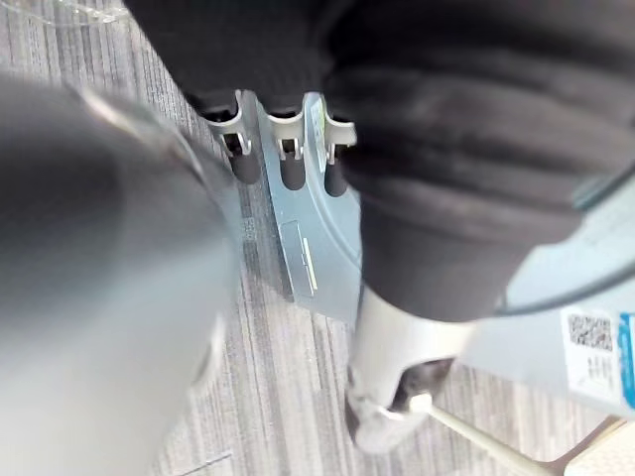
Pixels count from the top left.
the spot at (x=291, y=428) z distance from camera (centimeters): 66.1
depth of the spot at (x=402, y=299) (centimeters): 8.5
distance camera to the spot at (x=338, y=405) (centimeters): 71.8
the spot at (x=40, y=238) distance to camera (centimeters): 9.7
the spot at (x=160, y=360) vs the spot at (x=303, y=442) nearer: spot at (x=160, y=360)
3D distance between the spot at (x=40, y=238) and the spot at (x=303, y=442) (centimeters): 72.9
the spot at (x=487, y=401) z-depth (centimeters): 92.2
